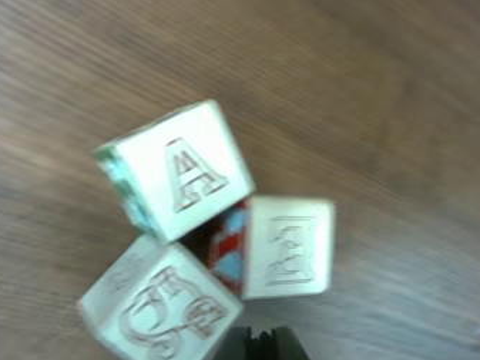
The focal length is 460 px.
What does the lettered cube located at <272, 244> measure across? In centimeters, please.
4.0
